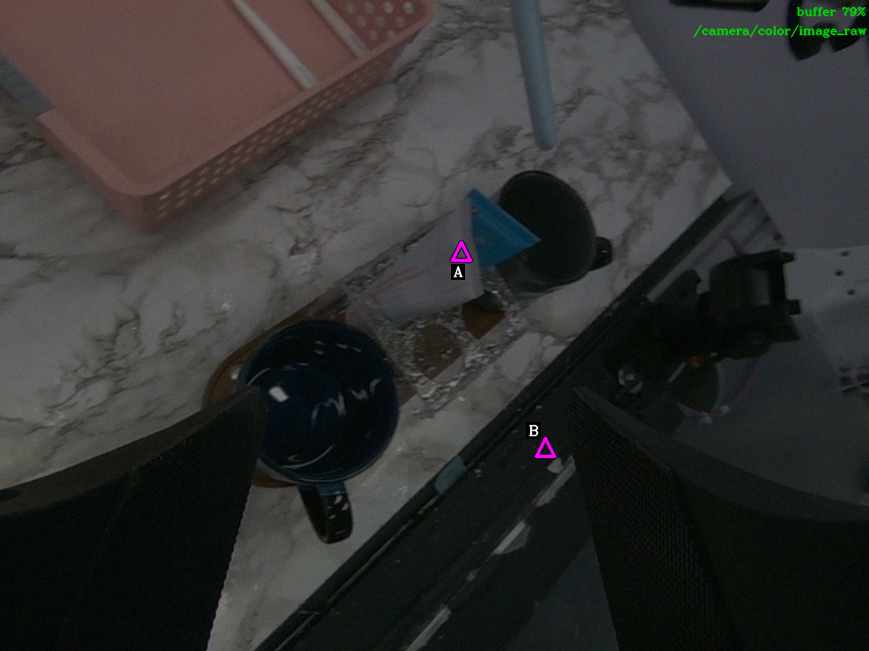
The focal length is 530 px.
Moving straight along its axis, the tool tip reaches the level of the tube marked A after 0.117 metres.
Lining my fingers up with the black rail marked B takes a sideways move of 0.103 metres to the right.
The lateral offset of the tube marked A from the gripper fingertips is 0.018 metres to the right.
